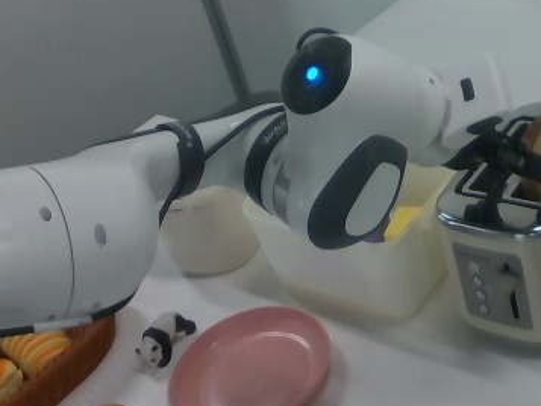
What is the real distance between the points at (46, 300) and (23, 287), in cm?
2.1
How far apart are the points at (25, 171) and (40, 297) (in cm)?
8.4
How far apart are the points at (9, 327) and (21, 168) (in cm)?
10.4
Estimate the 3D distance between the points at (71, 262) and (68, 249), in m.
0.009
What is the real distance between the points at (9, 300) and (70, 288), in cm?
3.9
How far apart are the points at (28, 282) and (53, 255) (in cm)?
2.2
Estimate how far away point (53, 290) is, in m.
0.59
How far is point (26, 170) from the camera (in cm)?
60.9
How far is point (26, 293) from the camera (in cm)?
57.7
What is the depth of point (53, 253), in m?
0.58
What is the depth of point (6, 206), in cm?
57.5
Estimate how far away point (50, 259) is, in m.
0.58
